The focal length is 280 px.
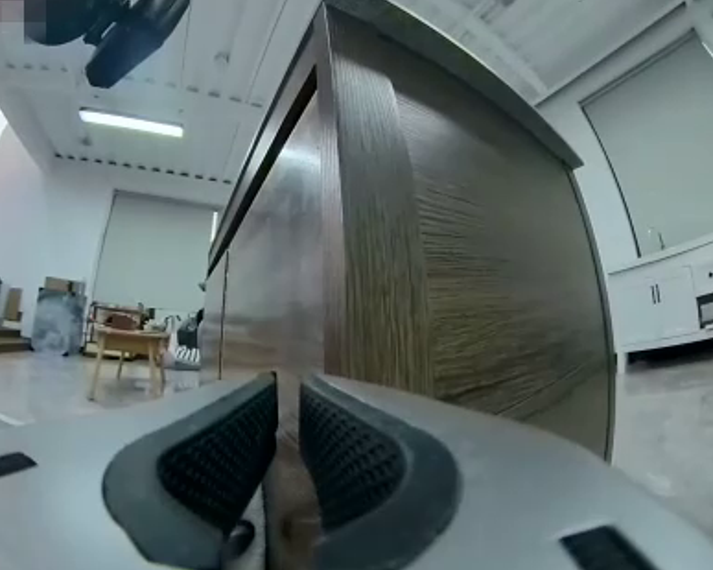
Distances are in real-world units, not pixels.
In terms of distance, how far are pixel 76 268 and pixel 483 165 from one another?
5161mm

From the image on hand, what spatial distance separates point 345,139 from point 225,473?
154mm

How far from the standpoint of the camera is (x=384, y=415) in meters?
0.086

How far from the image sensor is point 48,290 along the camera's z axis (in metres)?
2.306

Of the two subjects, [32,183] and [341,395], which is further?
[32,183]

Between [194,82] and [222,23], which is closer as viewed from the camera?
[222,23]

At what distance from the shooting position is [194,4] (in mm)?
1349

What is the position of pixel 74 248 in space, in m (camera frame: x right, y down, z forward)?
(-4.345, -0.395, 2.948)

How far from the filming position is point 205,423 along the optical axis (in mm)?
72

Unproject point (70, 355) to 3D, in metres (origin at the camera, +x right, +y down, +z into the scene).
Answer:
(-3.686, 1.159, 2.538)

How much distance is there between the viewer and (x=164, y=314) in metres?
3.909

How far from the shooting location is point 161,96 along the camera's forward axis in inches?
87.10

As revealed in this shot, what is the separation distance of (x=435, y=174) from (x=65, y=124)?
15.986ft

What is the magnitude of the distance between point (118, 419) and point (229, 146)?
430.8 cm

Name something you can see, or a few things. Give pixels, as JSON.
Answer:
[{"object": "low white cupboard", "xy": [669, 286]}]

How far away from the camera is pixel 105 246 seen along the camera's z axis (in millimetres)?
3334

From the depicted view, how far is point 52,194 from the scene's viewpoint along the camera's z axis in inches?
104.85

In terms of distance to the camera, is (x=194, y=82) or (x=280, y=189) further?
(x=194, y=82)
